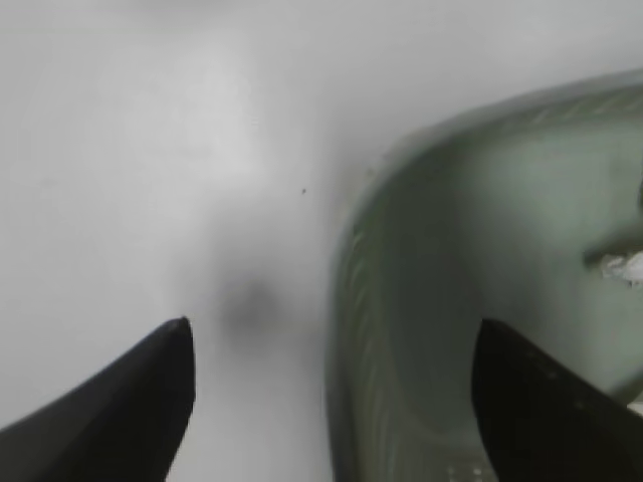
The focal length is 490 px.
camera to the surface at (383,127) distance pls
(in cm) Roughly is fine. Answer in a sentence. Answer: The camera's distance to the surface at (383,127) comes out to 20 cm.
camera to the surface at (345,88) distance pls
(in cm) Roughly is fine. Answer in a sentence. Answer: The camera's distance to the surface at (345,88) comes out to 19 cm.
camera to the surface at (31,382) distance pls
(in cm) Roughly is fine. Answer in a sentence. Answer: The camera's distance to the surface at (31,382) comes out to 21 cm.
